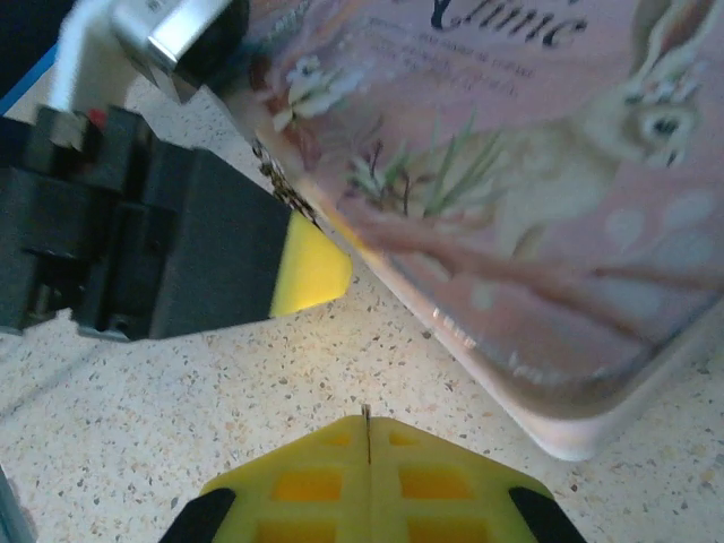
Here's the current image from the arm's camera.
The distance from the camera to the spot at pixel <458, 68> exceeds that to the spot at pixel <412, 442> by 2.2 inches.
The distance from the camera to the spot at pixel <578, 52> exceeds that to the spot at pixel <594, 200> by 0.9 inches.
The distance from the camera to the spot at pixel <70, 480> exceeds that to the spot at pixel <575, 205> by 5.1 inches.
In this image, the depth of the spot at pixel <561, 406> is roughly 3.1 inches.
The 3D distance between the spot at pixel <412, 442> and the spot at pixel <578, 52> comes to 4.4 inches.
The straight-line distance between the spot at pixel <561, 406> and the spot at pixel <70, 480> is 10.0 inches.
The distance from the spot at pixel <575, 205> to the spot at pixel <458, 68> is 2.5 inches.
